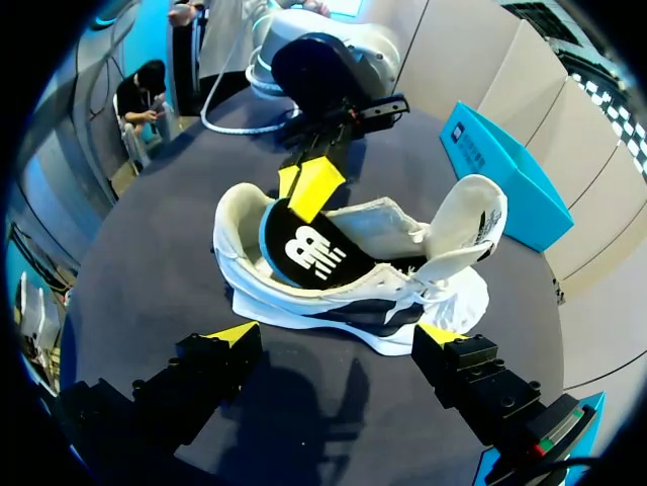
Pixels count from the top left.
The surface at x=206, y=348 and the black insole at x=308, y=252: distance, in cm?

about 10.0 centimeters

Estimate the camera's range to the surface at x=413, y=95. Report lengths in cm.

about 132.8 centimeters

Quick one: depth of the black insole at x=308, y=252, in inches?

about 6.0 inches

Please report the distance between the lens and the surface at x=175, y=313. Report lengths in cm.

about 17.0 centimeters

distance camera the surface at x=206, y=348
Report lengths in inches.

about 2.5 inches

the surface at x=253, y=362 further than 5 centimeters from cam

yep

